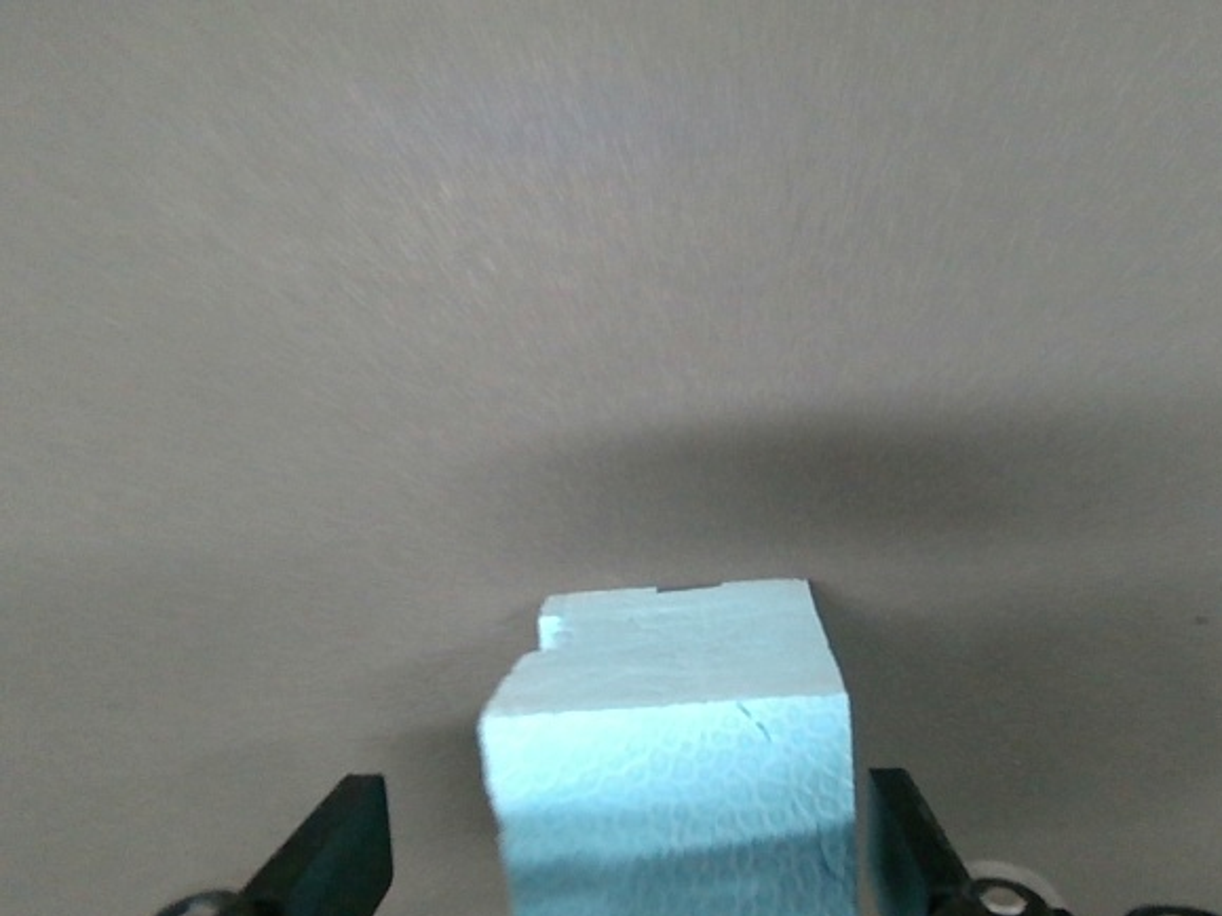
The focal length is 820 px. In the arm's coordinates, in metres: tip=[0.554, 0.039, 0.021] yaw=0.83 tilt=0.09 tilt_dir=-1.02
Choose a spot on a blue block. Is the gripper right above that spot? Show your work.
Blue block: at (676, 811)
Spot straight below the gripper: (630, 824)
Offset right in the image ≈ 0.010 m
Offset up in the image ≈ 0.024 m
Image right, in the arm's axes = (cos(yaw), sin(yaw)) = (cos(0.83), sin(0.83)) = (0.675, 0.738)
Image up, in the arm's axes = (-sin(yaw), cos(yaw)) = (-0.738, 0.675)
Move = offset right · image right + offset up · image up = 0.010 · (0.675, 0.738) + 0.024 · (-0.738, 0.675) = (-0.011, 0.024) m
Goal = tip + move = (0.554, 0.039) + (-0.011, 0.024) = (0.543, 0.063) m
Length of the move = √((-0.011)² + 0.024²) = 0.026 m
Lined up (within 0.02 m)? 0.026 ≥ 0.02, so no
